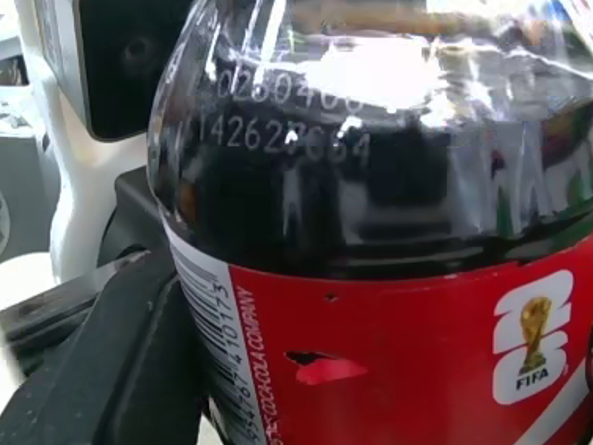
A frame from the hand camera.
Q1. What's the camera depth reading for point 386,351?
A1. 6.0 centimeters.

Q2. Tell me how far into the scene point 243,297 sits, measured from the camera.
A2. 6.3 centimeters.

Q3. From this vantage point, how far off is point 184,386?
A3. 7.7 centimeters.

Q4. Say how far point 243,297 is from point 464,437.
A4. 2.8 centimeters.

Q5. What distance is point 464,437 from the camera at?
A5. 6.4 centimeters.

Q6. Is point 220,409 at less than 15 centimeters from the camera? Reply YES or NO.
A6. YES.

